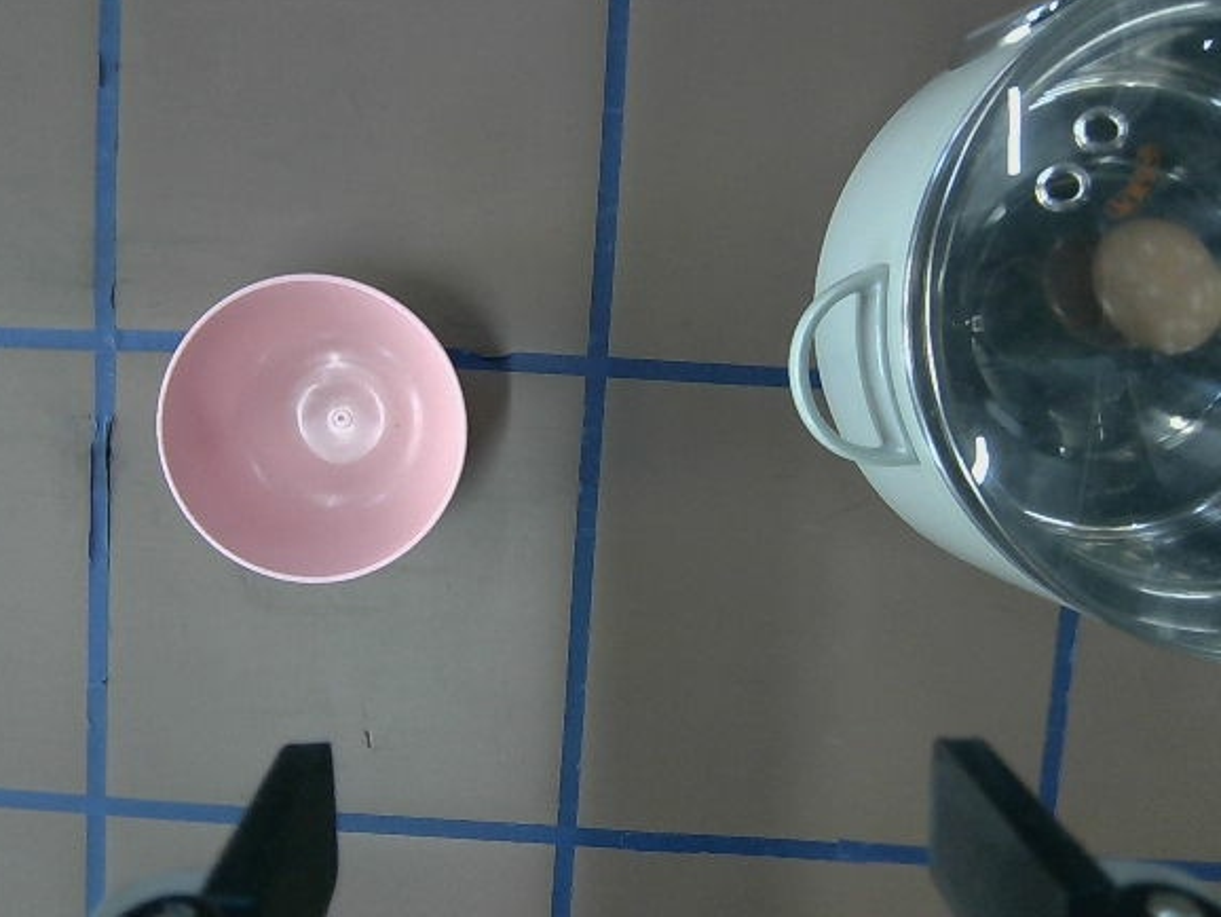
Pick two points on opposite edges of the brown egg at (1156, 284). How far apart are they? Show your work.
True size ≈ 5.4 cm
Edges: (1156, 220), (1156, 349)
Apparent size = 349 - 220 = 129 px
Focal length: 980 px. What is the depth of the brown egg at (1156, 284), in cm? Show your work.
Distance from the camera = focal length · true size / apparent size = 980 · 5.4 / 129 = 41.0 cm
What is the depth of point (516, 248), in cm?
46.7
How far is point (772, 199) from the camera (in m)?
0.462
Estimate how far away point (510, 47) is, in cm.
45.8
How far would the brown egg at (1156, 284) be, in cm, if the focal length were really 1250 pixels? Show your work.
Distance from the camera = focal length · true size / apparent size = 1250 · 5.4 / 129 = 52.3 cm
